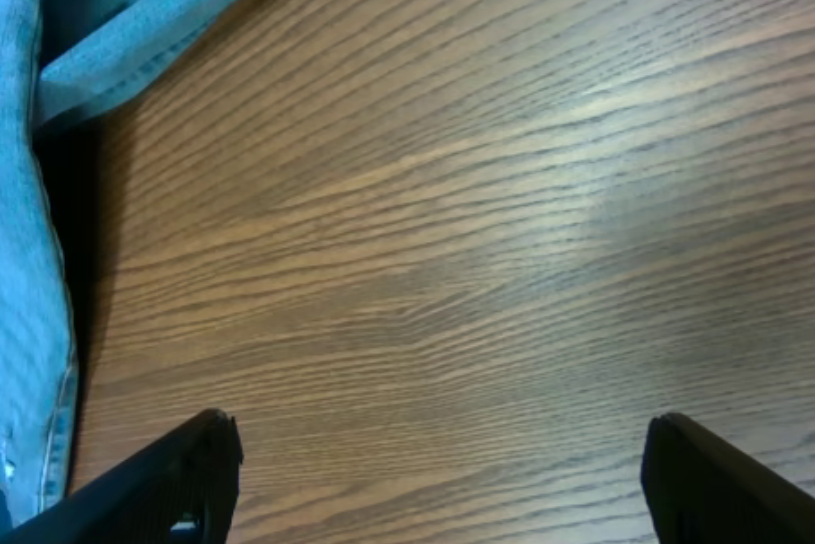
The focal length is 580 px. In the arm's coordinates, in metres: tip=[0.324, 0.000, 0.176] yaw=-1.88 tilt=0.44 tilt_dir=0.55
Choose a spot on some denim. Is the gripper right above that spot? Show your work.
Denim: pixel (36, 49)
Where the gripper would land: (578, 252)
Gap right in the image ≈ -0.275 m
Gap up in the image ≈ 0.097 m
Image right, in the arm's axes = (cos(yaw), sin(yaw)) = (cos(-1.88), sin(-1.88)) = (-0.304, -0.953)
Image up, in the arm's axes = (-sin(yaw), cos(yaw)) = (0.953, -0.304)
Move = gap right * image right + gap up * image up = -0.275 * (-0.304, -0.953) + 0.097 * (0.953, -0.304) = (0.176, 0.233) m
New position = tip + move = (0.324, 0.000) + (0.176, 0.233) = (0.500, 0.233) m
Length of the move = sqrt(0.176^2 + 0.233^2) = 0.292 m
Lined up (within 0.02 m)? 0.292 >= 0.02, so no
